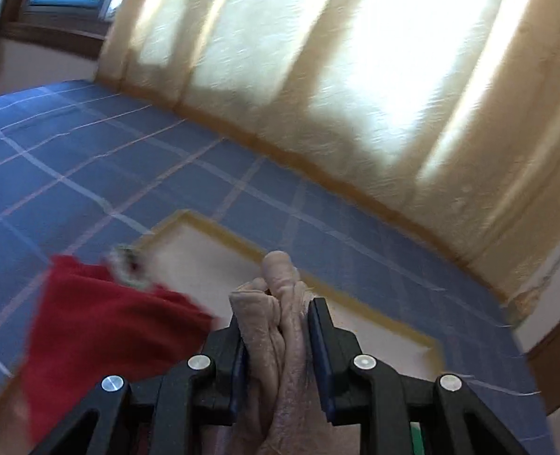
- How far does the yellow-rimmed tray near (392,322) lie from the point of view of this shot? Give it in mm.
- Close to 280 mm.
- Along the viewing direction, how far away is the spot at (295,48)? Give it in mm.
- It's about 423 mm away.
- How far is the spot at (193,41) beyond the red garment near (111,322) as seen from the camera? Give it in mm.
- Estimated 327 mm.
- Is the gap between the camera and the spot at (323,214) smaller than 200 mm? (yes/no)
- No
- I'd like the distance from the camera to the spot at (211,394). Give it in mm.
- Looks like 68 mm.
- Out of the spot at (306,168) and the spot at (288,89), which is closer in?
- The spot at (288,89) is nearer the lens.
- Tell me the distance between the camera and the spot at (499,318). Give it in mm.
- About 481 mm from the camera.
